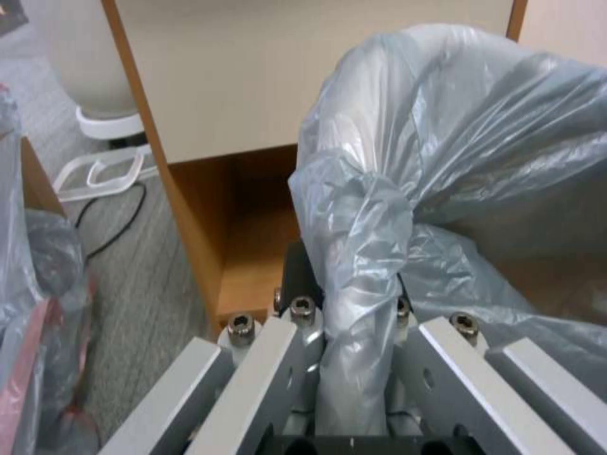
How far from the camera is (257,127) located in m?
0.330

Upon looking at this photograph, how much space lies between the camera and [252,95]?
1.025ft

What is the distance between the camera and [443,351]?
78 mm

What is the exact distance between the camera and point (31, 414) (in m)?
0.348

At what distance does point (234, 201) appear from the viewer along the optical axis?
2.134ft

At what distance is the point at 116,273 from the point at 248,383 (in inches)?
28.25

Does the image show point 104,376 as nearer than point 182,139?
No

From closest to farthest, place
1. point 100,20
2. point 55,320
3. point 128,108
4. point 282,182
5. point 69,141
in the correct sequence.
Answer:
point 55,320
point 282,182
point 100,20
point 128,108
point 69,141

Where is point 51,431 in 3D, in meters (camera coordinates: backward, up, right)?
(-0.397, -0.199, -0.328)

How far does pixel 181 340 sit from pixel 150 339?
59mm

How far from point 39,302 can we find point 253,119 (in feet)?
1.130

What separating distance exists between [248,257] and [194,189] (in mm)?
155

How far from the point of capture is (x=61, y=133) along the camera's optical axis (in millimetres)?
1189

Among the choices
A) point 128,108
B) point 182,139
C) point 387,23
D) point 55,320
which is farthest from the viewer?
point 128,108

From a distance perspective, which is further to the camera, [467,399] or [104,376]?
[104,376]

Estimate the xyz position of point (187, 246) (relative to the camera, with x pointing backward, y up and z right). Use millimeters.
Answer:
(-409, -19, -154)

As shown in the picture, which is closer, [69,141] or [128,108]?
[128,108]

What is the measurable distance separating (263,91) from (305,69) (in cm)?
4.4

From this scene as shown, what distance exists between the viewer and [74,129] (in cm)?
118.6

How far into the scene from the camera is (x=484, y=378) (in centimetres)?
7.0

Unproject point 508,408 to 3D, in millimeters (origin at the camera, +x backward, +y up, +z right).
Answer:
(-64, -28, 42)

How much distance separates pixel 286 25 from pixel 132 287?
54.7 centimetres

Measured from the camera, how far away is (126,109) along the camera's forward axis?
0.936 metres
